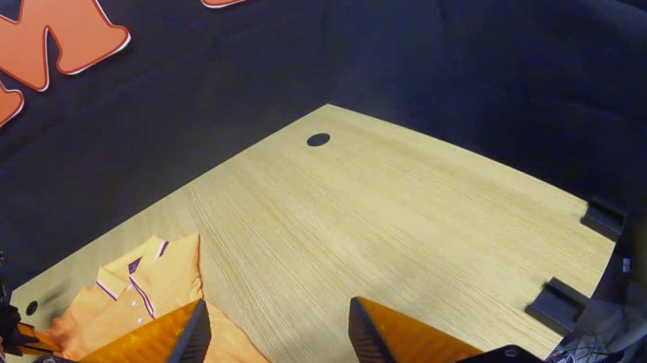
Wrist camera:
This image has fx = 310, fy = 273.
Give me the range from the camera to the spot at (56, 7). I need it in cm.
28.1cm
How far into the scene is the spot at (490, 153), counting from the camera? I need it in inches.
26.7in
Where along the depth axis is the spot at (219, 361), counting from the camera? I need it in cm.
27.7cm
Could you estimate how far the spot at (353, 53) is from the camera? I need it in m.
0.703m
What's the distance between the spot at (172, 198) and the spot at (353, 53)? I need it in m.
0.598m
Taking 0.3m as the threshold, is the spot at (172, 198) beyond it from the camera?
yep
